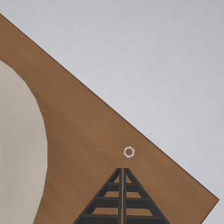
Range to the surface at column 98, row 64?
Roughly 126 cm.

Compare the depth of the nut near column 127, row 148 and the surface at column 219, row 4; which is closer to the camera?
The nut near column 127, row 148.

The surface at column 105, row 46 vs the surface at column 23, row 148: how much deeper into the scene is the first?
Roughly 110 cm.

